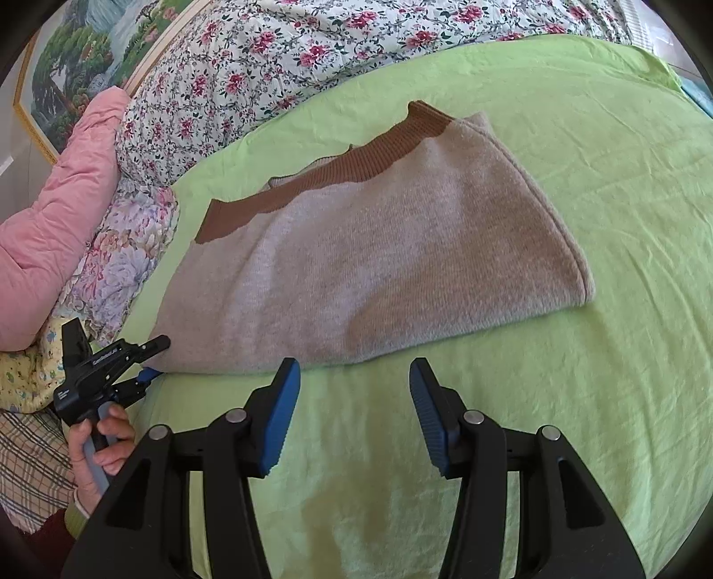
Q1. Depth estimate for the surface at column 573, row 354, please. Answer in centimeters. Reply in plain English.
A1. From the viewpoint of this photo, the surface at column 573, row 354 is 10.1 cm away.

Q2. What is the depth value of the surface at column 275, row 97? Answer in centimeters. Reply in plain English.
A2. The surface at column 275, row 97 lies at roughly 40.7 cm from the camera.

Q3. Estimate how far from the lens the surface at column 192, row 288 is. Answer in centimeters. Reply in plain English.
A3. The estimated depth of the surface at column 192, row 288 from the camera is 30.8 cm.

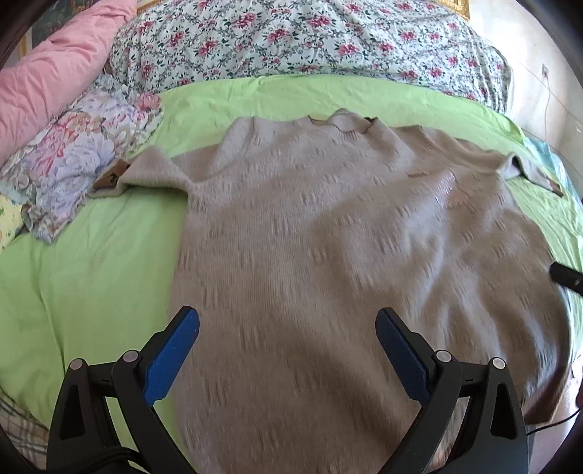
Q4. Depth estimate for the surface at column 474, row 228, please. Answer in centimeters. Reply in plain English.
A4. From the viewpoint of this photo, the surface at column 474, row 228 is 21.1 cm away.

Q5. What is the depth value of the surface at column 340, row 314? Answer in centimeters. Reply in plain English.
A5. The surface at column 340, row 314 lies at roughly 16.3 cm from the camera.

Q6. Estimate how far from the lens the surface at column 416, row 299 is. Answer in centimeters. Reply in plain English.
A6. The estimated depth of the surface at column 416, row 299 from the camera is 16.3 cm.

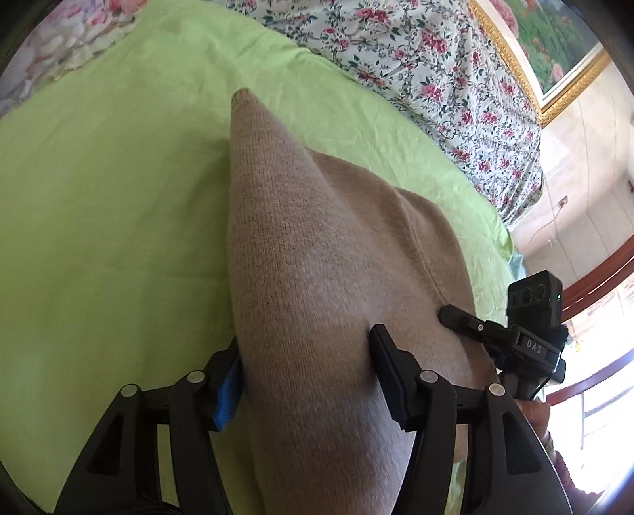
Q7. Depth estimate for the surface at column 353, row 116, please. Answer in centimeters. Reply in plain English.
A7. From the viewpoint of this photo, the surface at column 353, row 116 is 32.6 cm away.

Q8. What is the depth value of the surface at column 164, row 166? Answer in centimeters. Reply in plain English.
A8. The surface at column 164, row 166 lies at roughly 14.9 cm from the camera.

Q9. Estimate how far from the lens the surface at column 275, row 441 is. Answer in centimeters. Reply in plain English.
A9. The estimated depth of the surface at column 275, row 441 from the camera is 7.6 cm.

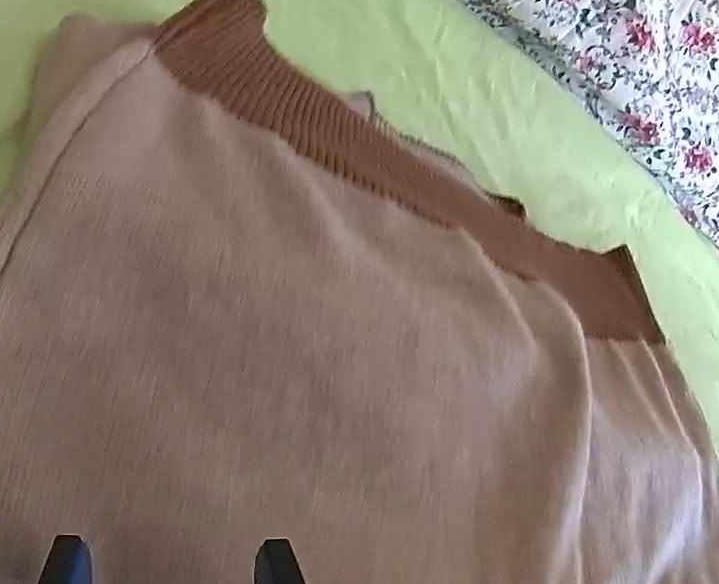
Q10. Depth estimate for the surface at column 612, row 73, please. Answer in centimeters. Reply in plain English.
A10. From the viewpoint of this photo, the surface at column 612, row 73 is 52.8 cm away.

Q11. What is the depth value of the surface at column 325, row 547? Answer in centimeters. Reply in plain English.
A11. The surface at column 325, row 547 lies at roughly 16.2 cm from the camera.

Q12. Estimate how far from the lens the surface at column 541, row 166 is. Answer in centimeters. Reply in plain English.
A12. The estimated depth of the surface at column 541, row 166 from the camera is 53.0 cm.

